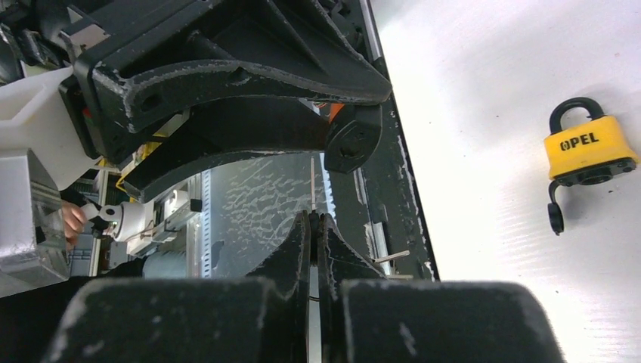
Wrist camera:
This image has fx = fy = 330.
### Can you tell how far the thin blade at (312, 181) is from the camera, in millimeters? Tell me briefly.
Roughly 453 mm from the viewpoint.

### Depth of the spot at (167, 194) minus depth of the spot at (302, 178), in millimeters? Tell me briefly.
The spot at (167, 194) is farther by 399 mm.

### Need depth of the yellow OPEL padlock at (586, 147) from the camera. (in millimeters) Tell me briefly.
229 mm or so.

### Distance, the spot at (269, 86) to the yellow OPEL padlock at (586, 147), in millimeters? Tell me briefly.
Roughly 232 mm.

### what depth is the spot at (573, 345) at
(in millimeters) Tell me briefly.
That's 238 mm.

### In terms of distance to the camera, which is greater: the spot at (269, 86) or the spot at (553, 155)? Tell me briefly.
That would be the spot at (553, 155).

### Given the spot at (468, 212) and the spot at (267, 153), return the one farther from the camera. Tell me briefly.
The spot at (468, 212) is further away.

